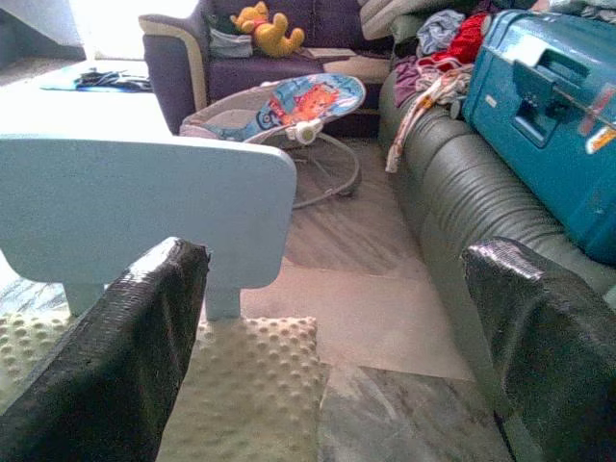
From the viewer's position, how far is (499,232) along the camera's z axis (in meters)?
0.747

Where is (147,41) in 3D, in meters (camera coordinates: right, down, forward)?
(-0.635, -0.716, 1.540)

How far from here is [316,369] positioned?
50.4 centimetres

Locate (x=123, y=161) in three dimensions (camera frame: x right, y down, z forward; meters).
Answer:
(-0.211, -0.072, 0.445)

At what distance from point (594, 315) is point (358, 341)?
1.003 meters

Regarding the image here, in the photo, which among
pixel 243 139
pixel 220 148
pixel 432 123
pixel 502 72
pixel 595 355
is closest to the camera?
pixel 595 355

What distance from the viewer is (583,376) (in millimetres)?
63

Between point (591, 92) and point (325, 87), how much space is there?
101.5cm

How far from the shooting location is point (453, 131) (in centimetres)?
102.8

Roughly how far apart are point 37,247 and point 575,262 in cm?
76.6

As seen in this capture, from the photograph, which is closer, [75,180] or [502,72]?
[75,180]

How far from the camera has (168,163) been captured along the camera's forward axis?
17.64 inches

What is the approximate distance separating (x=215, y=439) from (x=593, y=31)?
89.9cm

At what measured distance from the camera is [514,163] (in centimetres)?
82.9

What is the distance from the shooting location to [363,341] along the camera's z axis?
102.5cm

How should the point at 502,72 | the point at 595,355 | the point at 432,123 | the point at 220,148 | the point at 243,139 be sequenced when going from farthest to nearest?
the point at 243,139
the point at 432,123
the point at 502,72
the point at 220,148
the point at 595,355

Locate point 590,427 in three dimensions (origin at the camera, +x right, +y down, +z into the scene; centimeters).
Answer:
(4.5, 3.3, 6.4)

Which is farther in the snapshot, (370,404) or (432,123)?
(432,123)

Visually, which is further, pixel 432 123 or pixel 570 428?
pixel 432 123

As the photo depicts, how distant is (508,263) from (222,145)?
40.4 centimetres

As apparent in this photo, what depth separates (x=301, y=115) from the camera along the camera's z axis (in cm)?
147.6

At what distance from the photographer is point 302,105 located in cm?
152.1

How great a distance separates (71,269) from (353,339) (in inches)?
28.01
